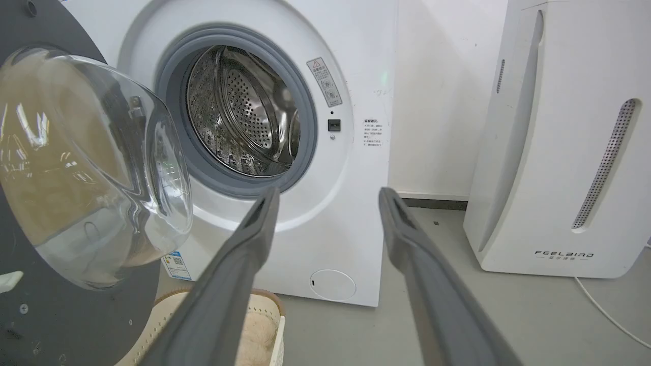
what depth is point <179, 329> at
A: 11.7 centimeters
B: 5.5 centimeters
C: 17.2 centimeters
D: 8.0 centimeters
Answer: B
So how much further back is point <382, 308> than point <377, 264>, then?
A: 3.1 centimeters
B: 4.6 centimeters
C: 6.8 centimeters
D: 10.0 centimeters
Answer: D
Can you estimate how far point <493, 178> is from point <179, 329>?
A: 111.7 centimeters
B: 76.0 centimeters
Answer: B
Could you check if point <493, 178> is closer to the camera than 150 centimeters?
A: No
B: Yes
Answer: B
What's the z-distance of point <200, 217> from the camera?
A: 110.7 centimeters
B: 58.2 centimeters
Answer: B
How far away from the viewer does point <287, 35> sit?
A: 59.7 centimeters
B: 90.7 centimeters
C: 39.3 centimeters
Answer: C
